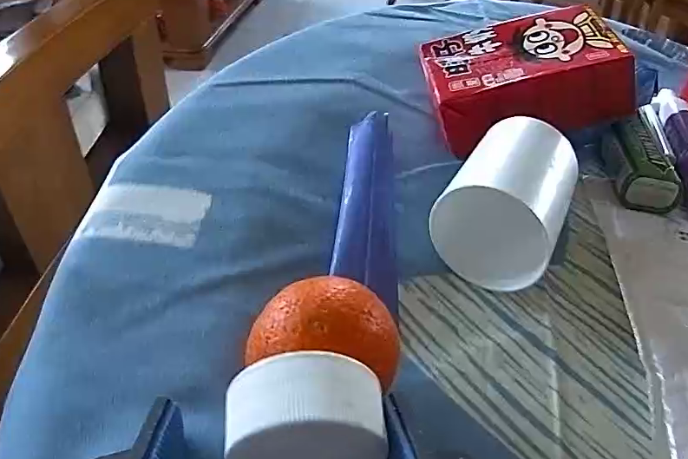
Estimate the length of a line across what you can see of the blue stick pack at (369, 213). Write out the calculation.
Actual span ≈ 2.1 cm
Endpoints: (338, 213), (396, 213)
Apparent span = 396 - 338 = 58 px
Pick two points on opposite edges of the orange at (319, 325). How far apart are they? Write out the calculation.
Actual span ≈ 3.5 cm
Endpoints: (258, 315), (400, 339)
Apparent span = √((400 - 258)² + (339 - 315)²) = 144 px
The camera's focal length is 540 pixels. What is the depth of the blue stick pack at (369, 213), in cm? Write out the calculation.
Distance = focal length × actual span / apparent span = 540 × 2.1 / 58 = 19.6 cm
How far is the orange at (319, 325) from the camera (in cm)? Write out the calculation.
Distance = focal length × actual span / apparent span = 540 × 3.5 / 144 = 13.1 cm
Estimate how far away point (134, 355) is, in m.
0.156
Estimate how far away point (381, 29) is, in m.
0.305
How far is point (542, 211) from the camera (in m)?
0.153
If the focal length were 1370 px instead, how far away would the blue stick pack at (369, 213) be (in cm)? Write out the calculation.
Distance = focal length × actual span / apparent span = 1370 × 2.1 / 58 = 49.6 cm
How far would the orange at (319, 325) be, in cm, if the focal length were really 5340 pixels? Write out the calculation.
Distance = focal length × actual span / apparent span = 5340 × 3.5 / 144 = 129.8 cm
